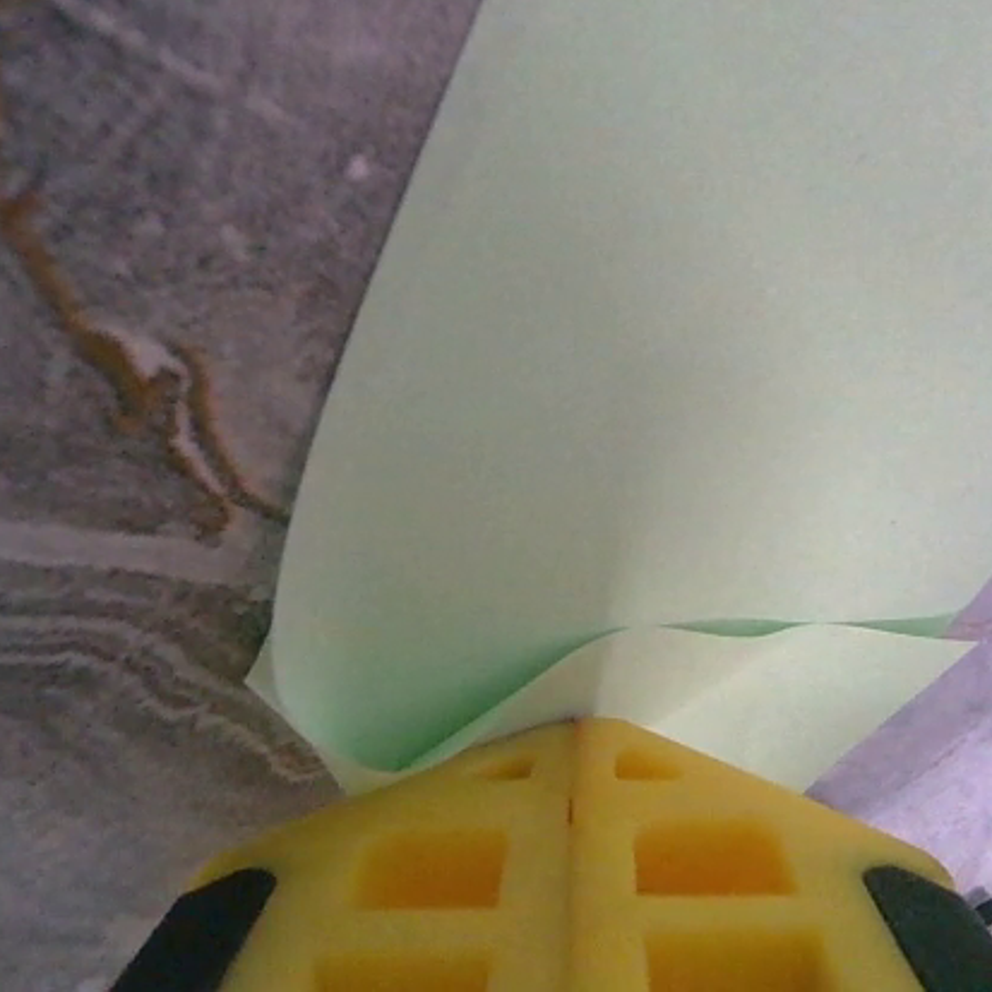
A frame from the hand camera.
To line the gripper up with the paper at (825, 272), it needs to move 0.8 in right.
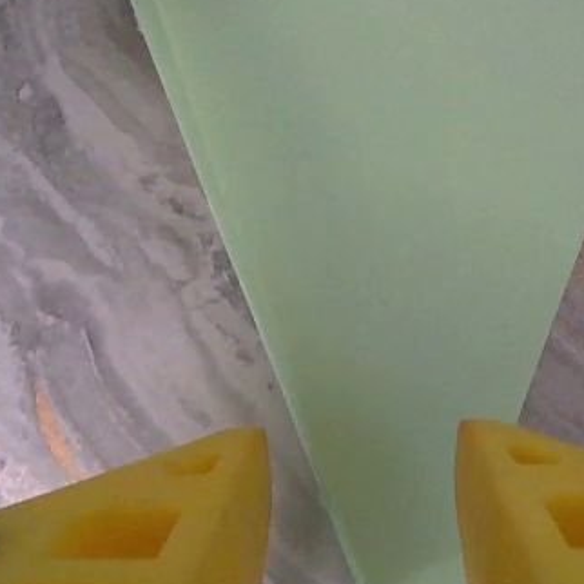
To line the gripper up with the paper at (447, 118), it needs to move 0.6 in right.
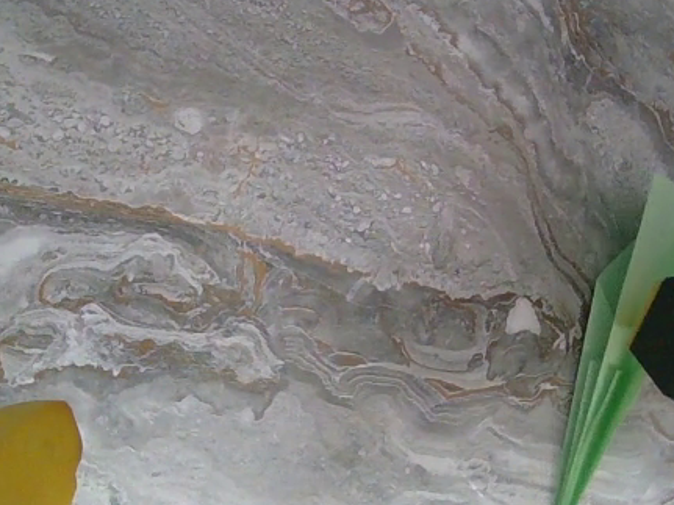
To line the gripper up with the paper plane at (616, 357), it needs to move 4.7 in right.
